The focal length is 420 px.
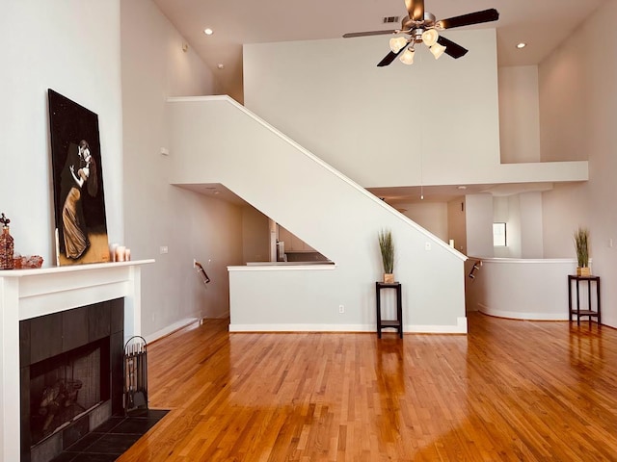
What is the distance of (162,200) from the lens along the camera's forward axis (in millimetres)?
6332

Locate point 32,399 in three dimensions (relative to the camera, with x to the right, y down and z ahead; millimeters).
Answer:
(-1646, 1008, 2525)

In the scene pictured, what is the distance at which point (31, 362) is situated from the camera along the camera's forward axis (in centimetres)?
242

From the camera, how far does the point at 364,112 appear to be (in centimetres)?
766

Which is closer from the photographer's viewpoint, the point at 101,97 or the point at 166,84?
the point at 101,97

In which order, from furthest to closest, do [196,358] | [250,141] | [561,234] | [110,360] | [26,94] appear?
[561,234] > [250,141] > [196,358] > [110,360] > [26,94]

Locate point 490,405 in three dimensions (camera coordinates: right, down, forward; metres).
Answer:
(1.43, 1.38, 3.34)

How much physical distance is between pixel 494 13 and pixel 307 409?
353 centimetres

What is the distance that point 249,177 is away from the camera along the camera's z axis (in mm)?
6559

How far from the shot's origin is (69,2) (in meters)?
2.98

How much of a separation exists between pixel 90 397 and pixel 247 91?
242 inches

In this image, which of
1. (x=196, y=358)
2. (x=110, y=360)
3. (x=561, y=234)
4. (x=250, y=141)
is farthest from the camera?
(x=561, y=234)

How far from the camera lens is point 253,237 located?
1070cm

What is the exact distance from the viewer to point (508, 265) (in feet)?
23.3

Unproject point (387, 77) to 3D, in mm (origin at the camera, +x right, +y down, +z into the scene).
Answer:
(1411, -2761, 7609)

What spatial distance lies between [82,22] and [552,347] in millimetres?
5836

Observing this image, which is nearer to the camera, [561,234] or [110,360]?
[110,360]

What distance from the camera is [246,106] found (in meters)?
7.82

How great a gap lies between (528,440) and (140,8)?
21.8 ft

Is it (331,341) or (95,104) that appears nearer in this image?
(95,104)

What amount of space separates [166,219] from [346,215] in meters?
2.73

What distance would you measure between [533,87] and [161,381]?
28.9ft

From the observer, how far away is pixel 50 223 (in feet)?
9.01
